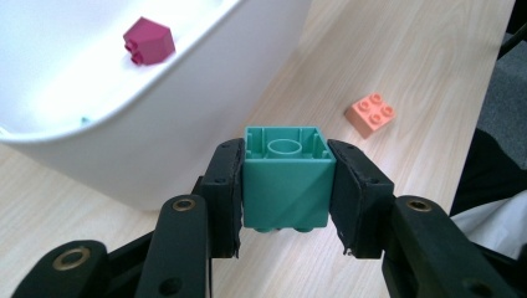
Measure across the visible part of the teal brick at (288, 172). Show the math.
Actual size ≈ 3.6 cm
Opposite edges: (288, 127), (288, 227)
Apparent size = 227 - 127 = 100 px
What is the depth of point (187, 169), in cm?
18.6
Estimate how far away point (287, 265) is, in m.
0.209
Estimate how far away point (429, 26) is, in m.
0.337
